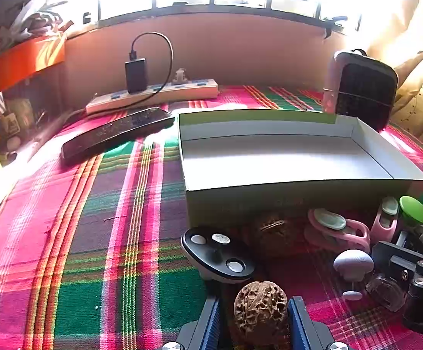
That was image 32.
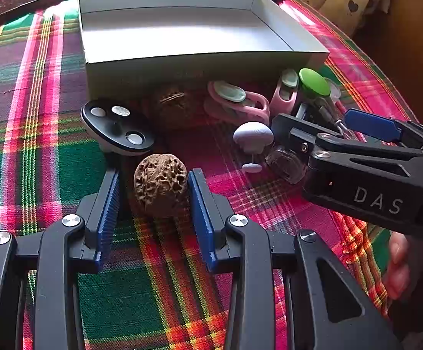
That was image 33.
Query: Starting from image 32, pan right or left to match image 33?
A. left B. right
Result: B
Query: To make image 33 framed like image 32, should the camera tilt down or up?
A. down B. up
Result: B
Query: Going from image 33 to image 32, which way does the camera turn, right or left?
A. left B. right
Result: A
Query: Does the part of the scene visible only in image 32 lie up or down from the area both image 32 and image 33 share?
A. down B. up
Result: B
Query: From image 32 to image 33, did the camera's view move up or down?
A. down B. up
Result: A
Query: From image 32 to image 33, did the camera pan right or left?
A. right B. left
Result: A
